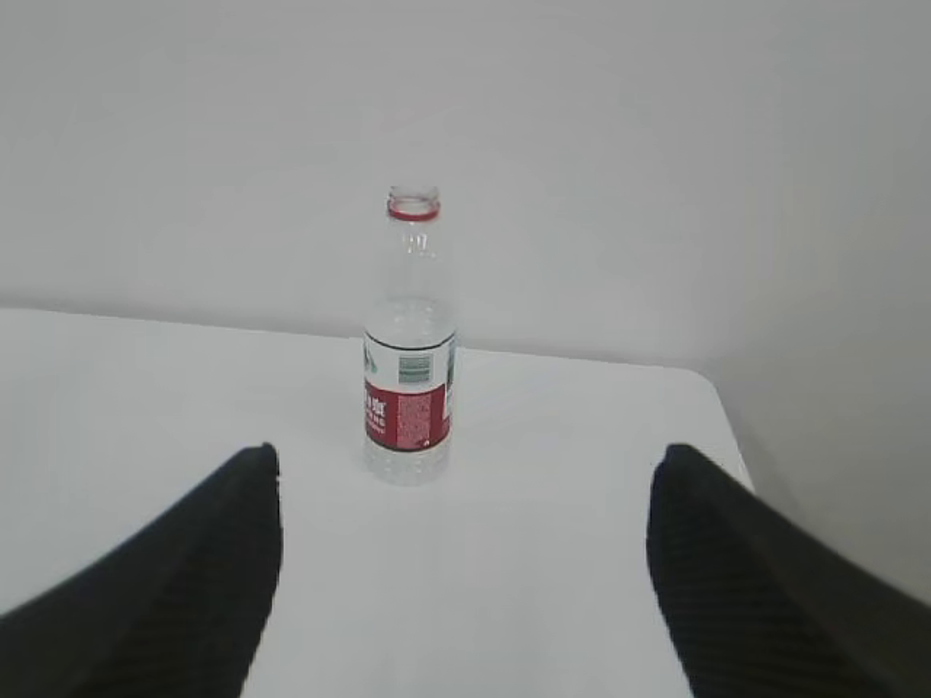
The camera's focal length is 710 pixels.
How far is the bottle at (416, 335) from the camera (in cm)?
44.7
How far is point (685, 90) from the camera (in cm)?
55.5
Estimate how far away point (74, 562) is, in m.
0.449
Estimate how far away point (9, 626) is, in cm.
7.0
